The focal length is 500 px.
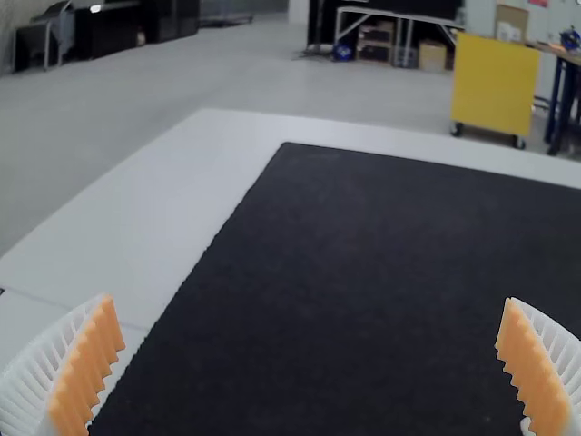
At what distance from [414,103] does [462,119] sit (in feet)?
3.044

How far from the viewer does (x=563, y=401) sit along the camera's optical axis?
0.283 ft

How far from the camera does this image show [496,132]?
4.175 metres

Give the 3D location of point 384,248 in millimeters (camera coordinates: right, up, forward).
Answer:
(83, -25, 582)

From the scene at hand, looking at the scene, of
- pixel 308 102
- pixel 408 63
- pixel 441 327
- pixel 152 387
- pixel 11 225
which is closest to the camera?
pixel 152 387

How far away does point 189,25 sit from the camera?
7.268 m

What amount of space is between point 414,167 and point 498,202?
6.74 inches

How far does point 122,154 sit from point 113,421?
306.2 centimetres

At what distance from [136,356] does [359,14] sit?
280.84 inches

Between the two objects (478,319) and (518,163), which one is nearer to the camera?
(478,319)

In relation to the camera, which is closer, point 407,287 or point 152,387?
point 152,387

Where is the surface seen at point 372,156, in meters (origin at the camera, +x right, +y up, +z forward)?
(0.105, 0.125, 0.879)

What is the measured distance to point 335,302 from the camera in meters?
0.478

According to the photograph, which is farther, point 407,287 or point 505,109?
point 505,109

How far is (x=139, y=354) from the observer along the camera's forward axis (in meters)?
0.383

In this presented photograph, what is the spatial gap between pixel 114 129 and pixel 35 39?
352.4 centimetres

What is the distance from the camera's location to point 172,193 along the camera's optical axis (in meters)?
0.682

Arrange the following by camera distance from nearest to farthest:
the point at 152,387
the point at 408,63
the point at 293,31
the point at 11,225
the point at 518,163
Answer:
the point at 152,387
the point at 518,163
the point at 11,225
the point at 408,63
the point at 293,31

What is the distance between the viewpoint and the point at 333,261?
1.795 feet

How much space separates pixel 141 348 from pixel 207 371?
0.064 meters

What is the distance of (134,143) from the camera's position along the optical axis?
330.8 centimetres

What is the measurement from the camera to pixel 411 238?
60.9cm

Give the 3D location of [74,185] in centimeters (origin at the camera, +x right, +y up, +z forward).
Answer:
(-139.6, 24.2, 262.8)
